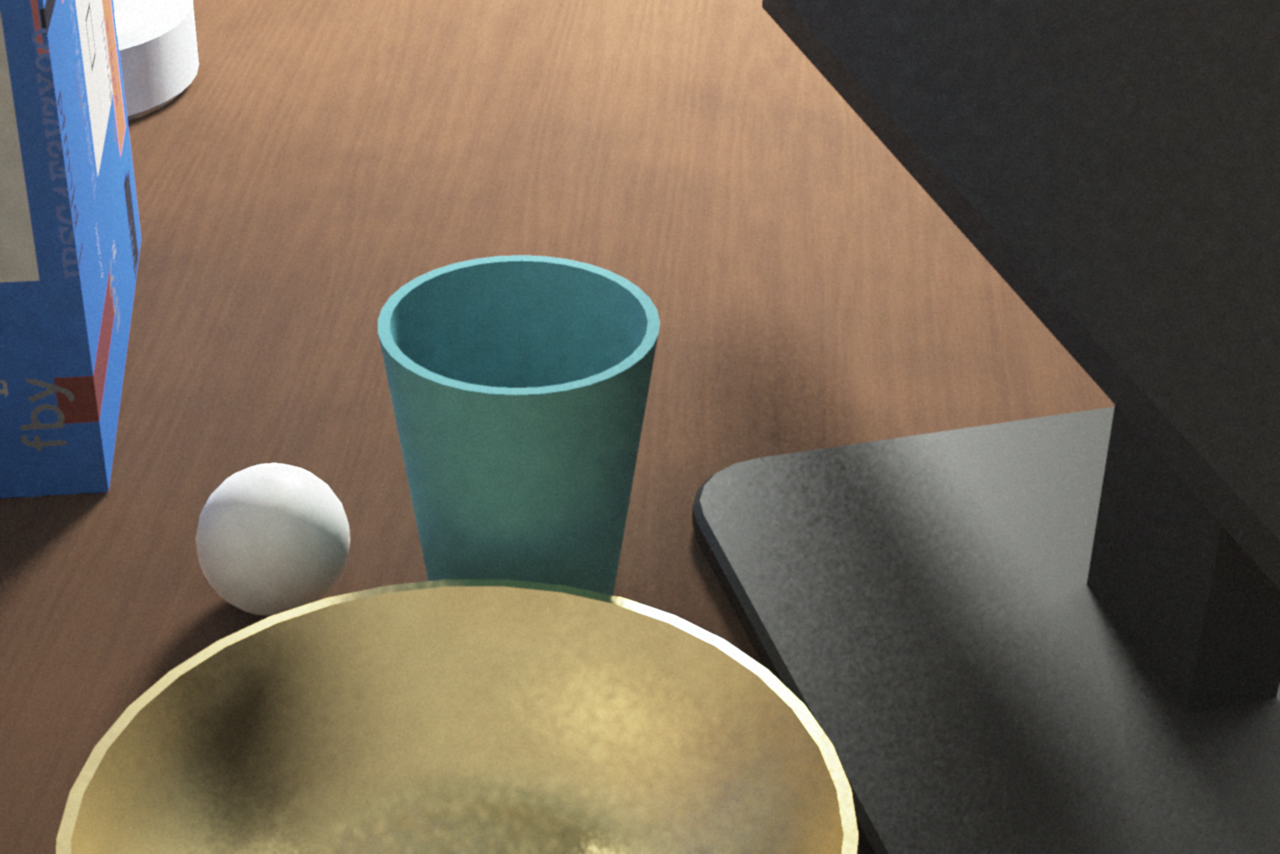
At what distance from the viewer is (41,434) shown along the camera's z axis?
2.014ft

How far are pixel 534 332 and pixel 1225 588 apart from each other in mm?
189

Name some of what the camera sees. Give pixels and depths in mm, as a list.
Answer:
- cup (520, 447): 528 mm

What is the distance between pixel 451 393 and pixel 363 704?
0.078 metres

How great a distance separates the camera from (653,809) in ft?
1.668

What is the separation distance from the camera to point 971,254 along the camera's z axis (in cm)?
76.2

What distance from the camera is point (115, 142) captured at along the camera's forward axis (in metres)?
0.694

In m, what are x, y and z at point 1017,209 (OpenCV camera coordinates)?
(0.098, -0.056, 0.568)

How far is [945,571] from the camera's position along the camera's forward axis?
586 mm

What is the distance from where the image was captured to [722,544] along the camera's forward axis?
23.40 inches

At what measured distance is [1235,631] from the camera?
0.527m

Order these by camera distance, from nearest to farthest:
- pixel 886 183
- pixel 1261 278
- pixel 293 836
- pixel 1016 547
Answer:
1. pixel 1261 278
2. pixel 293 836
3. pixel 1016 547
4. pixel 886 183

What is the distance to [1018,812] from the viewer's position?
50.6 cm

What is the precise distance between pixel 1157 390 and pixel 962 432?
14.0 cm

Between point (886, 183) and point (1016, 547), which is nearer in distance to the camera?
point (1016, 547)

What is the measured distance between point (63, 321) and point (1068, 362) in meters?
0.311

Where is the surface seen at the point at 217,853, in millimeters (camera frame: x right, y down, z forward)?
(-94, 95, 490)

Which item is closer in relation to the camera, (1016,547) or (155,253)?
(1016,547)
